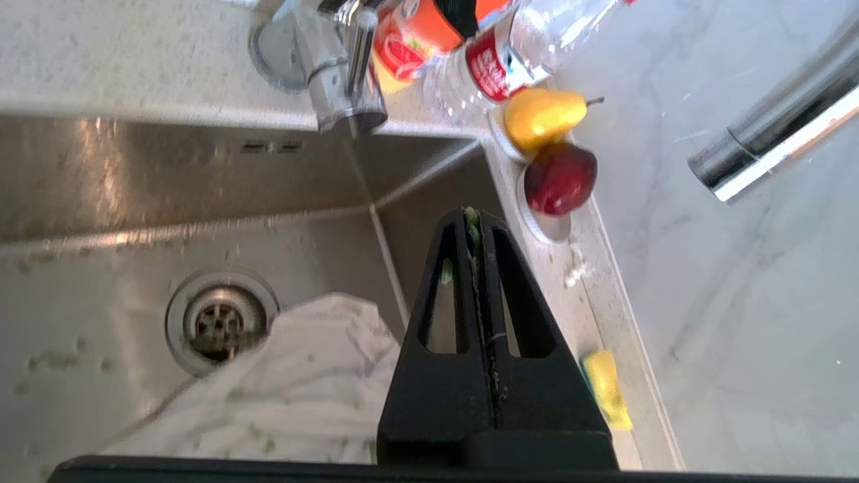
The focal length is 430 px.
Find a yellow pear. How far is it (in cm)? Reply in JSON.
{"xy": [540, 117], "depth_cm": 50.5}
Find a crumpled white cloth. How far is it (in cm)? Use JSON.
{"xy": [282, 396], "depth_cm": 48.4}
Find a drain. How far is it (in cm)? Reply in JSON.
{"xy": [221, 322], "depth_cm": 48.4}
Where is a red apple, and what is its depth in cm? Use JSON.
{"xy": [560, 180], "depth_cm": 49.4}
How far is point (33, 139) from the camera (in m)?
0.261
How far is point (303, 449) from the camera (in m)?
0.482
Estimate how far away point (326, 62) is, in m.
0.274
